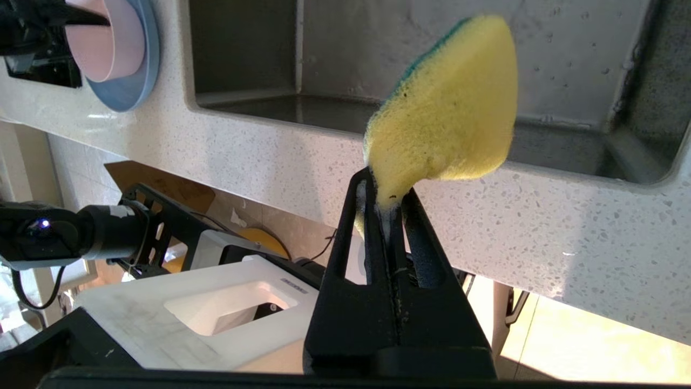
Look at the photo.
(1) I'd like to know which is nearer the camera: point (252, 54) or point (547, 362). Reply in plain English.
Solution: Point (252, 54), it seems.
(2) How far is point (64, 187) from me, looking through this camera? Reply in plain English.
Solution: 302.8 centimetres.
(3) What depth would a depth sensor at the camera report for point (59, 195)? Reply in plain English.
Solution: Close to 311.2 centimetres.
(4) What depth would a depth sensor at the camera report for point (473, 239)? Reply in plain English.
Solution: Roughly 29.9 centimetres.
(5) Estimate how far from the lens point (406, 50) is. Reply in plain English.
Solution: Maybe 49.8 centimetres.
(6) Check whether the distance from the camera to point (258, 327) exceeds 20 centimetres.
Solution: Yes.
